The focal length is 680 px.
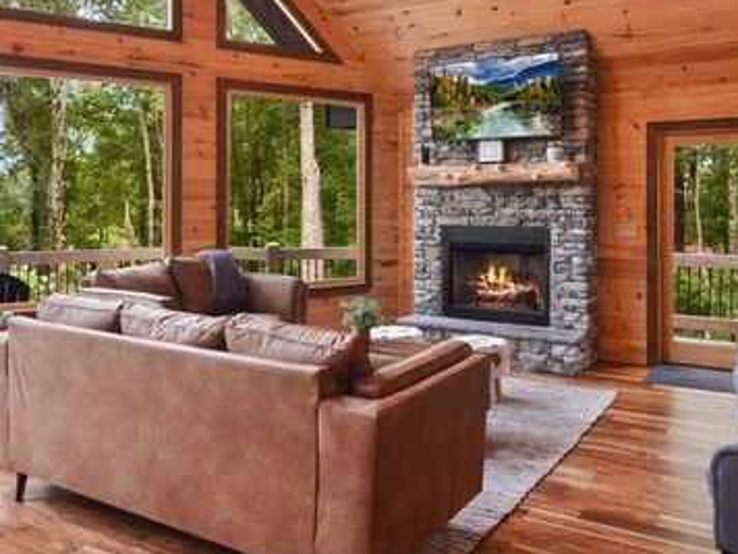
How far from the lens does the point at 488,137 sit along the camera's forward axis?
245 inches

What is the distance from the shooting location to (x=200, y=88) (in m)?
5.99

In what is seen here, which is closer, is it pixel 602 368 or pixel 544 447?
pixel 544 447

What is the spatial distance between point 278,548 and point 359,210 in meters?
4.93

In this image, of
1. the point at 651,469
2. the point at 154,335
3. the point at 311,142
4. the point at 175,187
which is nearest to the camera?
the point at 154,335

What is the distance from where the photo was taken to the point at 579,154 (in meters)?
5.89

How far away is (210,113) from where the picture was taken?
6.07m

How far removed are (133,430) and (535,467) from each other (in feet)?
6.95

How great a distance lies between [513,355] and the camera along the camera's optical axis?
617 cm

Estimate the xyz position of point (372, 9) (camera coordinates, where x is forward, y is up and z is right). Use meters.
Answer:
(6.33, 2.56, 0.03)

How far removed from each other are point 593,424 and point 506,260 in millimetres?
2233

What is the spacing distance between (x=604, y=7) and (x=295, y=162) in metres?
4.46

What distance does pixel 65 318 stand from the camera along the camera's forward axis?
3.09 meters

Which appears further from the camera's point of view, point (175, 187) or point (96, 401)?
point (175, 187)

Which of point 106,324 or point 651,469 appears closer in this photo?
point 106,324

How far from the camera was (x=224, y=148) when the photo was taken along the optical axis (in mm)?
6186

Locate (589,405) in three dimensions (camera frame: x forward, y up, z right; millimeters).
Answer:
(4909, -891, 1551)

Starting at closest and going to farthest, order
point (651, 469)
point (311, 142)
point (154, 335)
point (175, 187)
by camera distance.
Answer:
point (154, 335)
point (651, 469)
point (175, 187)
point (311, 142)

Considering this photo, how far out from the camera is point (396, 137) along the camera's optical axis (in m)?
7.24

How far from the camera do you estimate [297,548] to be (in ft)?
8.00

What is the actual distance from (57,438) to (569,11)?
16.3 ft

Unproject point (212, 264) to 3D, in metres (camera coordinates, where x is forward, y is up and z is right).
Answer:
(5.50, 0.11, -1.26)

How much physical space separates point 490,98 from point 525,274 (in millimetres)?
1664
